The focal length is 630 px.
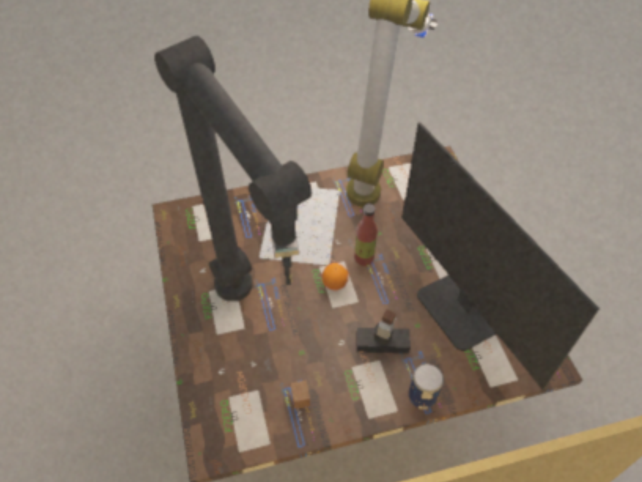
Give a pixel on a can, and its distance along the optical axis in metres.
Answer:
[425,386], 1.539 metres

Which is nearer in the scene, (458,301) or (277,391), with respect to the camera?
(277,391)

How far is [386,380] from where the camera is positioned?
1665mm

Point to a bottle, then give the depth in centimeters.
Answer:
(365,238), 177.3 centimeters

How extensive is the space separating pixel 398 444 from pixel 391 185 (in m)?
0.911

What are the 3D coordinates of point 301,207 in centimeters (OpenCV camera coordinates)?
(-6.3, -10.9, 201.4)

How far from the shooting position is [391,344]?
1.687 metres

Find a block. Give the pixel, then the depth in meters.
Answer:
[394, 345], 1.685 meters

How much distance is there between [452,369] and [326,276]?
419 mm

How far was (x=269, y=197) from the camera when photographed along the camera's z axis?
1131 millimetres

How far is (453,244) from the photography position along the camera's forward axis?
1668mm

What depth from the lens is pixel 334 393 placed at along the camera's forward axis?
5.390ft

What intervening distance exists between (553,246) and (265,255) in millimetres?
1455

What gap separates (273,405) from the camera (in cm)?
162.1

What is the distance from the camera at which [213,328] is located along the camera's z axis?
1.750m

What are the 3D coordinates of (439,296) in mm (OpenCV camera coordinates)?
(337, 158, 1807)

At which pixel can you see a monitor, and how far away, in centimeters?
[488, 266], 155.9 centimeters

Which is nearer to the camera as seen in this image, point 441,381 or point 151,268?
point 441,381

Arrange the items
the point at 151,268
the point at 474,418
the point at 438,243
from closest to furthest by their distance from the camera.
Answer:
the point at 438,243, the point at 474,418, the point at 151,268

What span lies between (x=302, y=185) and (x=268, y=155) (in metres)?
0.087

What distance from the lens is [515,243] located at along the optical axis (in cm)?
141.7
